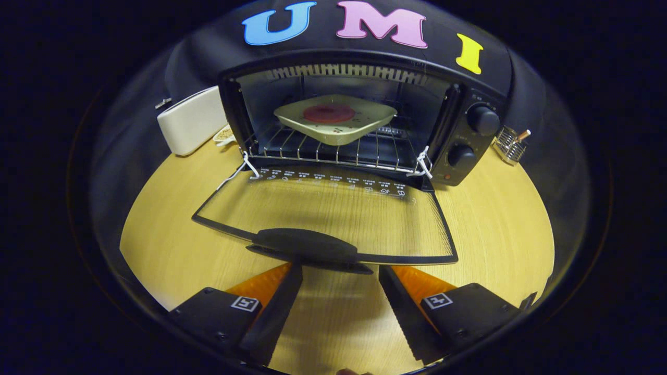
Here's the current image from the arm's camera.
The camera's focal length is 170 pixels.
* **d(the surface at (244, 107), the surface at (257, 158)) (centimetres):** 9
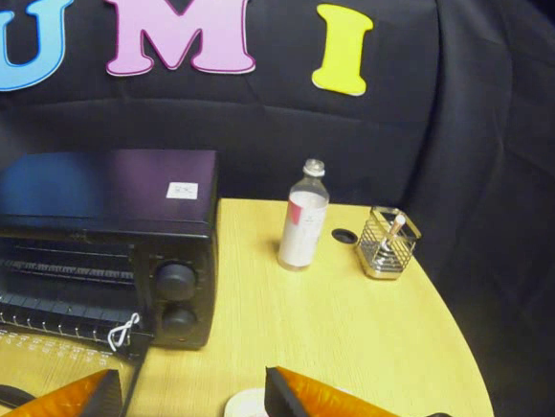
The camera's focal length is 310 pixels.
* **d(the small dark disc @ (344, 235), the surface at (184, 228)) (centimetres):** 45
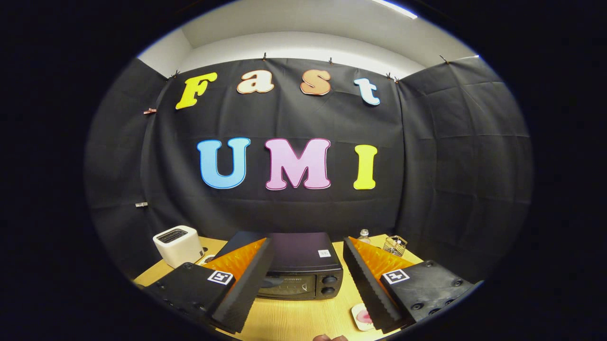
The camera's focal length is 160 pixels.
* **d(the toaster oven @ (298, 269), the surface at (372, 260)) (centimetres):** 28
